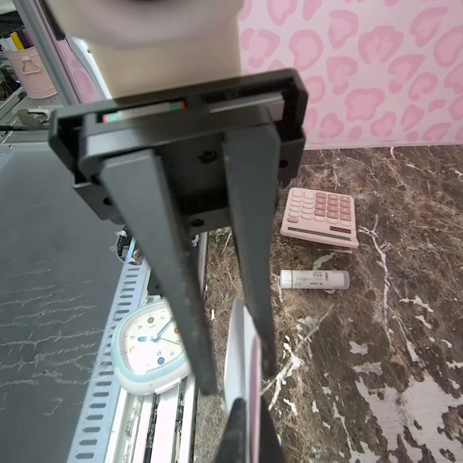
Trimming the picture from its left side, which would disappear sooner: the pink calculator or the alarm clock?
The alarm clock
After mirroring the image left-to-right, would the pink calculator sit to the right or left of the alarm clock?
Left
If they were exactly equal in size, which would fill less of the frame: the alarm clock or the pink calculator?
The pink calculator
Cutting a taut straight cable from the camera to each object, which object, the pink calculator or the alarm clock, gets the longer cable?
The pink calculator
